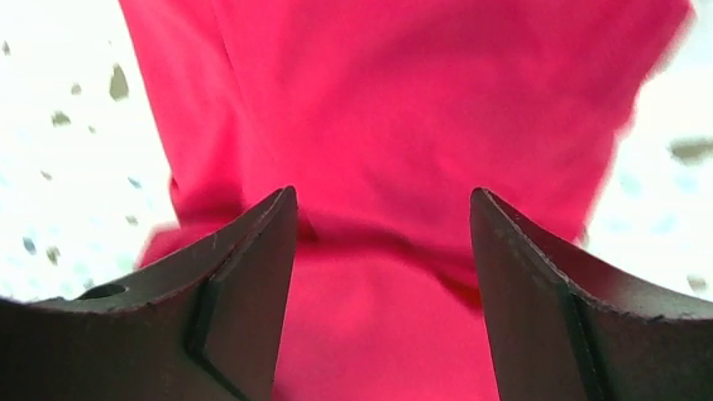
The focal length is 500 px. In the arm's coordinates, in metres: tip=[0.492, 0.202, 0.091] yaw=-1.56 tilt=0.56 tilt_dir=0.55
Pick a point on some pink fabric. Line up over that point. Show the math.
Pink fabric: at (390, 20)
Going straight down, the gripper lands at: (433, 122)
Offset right in the image ≈ -0.020 m
Offset up in the image ≈ 0.041 m
Image right, in the arm's axes = (cos(yaw), sin(yaw)) = (cos(-1.56), sin(-1.56)) = (0.011, -1.000)
Image up, in the arm's axes = (-sin(yaw), cos(yaw)) = (1.000, 0.011)
Move = offset right × image right + offset up × image up = -0.020 × (0.011, -1.000) + 0.041 × (1.000, 0.011) = (0.041, 0.020) m
New position = tip + move = (0.492, 0.202) + (0.041, 0.020) = (0.533, 0.222) m
Distance to move = √(0.041² + 0.020²) = 0.046 m
Lined up already (within 0.02 m)? 0.046 ≥ 0.02, so no
